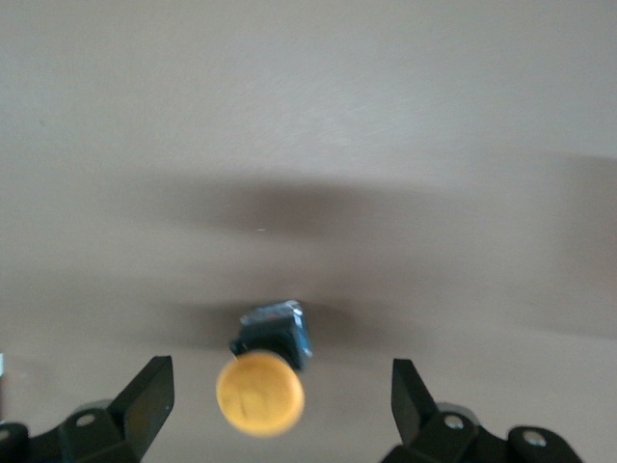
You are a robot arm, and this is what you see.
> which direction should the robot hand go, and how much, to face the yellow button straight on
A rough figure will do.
Left by 1 centimetre, then down by 1 centimetre
